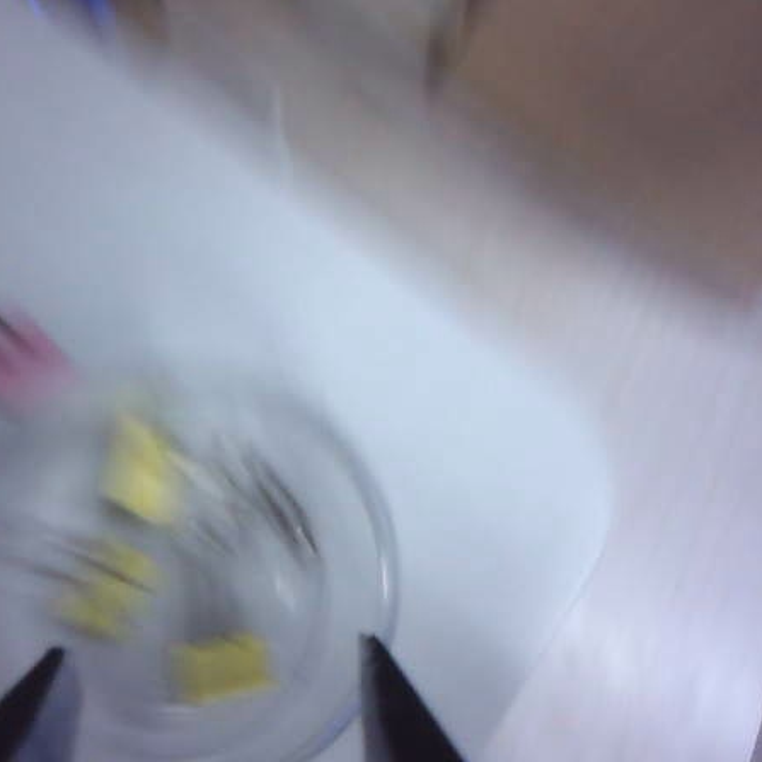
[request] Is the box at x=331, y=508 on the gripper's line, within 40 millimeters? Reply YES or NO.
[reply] NO
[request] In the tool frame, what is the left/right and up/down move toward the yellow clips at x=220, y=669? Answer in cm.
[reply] It's 1.4 centimeters left and 11.9 centimeters down in the gripper's frame.
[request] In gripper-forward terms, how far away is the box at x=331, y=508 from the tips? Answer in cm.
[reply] Estimated 14.1 centimeters.
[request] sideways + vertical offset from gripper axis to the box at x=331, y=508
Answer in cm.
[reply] In the tool frame, pointing the fingers straight at the box at x=331, y=508 calls for a shift of 2.1 centimeters right and 9.5 centimeters down.
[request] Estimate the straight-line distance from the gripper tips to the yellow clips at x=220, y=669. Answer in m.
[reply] The yellow clips at x=220, y=669 is 0.154 meters away.
